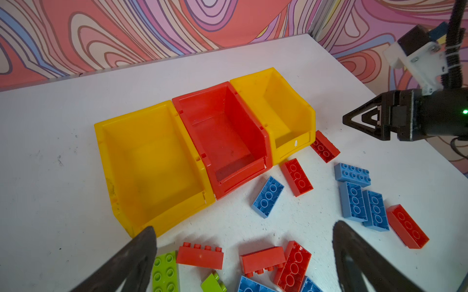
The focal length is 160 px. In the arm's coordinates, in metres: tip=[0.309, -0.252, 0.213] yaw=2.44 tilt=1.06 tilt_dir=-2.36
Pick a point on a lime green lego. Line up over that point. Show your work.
Lime green lego: at (164, 281)
Where the gripper would land: (216, 251)
Error right in the picture ≈ -0.067 m
Error up in the picture ≈ -0.033 m
Picture right, in the arm's axes = (cos(yaw), sin(yaw)) = (cos(2.44), sin(2.44)) = (-0.764, 0.645)
Picture up, in the arm's axes = (-sin(yaw), cos(yaw)) = (-0.645, -0.764)
Move = error right × picture right + error up × picture up = -0.067 × (-0.764, 0.645) + (-0.033) × (-0.645, -0.764) = (0.072, -0.018) m
Goal = tip + move = (0.309, -0.252) + (0.072, -0.018) = (0.381, -0.270) m
Length of the move = √(0.072² + (-0.018)²) = 0.074 m
Lined up already (within 0.02 m)? 0.074 ≥ 0.02, so no
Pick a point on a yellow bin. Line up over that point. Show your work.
Yellow bin: at (155, 171)
Where the gripper would land: (216, 251)
Error right in the picture ≈ -0.118 m
Error up in the picture ≈ 0.119 m
Picture right, in the arm's axes = (cos(yaw), sin(yaw)) = (cos(2.44), sin(2.44)) = (-0.764, 0.645)
Picture up, in the arm's axes = (-sin(yaw), cos(yaw)) = (-0.645, -0.764)
Move = error right × picture right + error up × picture up = -0.118 × (-0.764, 0.645) + 0.119 × (-0.645, -0.764) = (0.013, -0.167) m
Goal = tip + move = (0.309, -0.252) + (0.013, -0.167) = (0.322, -0.419) m
Length of the move = √(0.013² + (-0.167)²) = 0.168 m
Lined up already (within 0.02 m)? 0.168 ≥ 0.02, so no
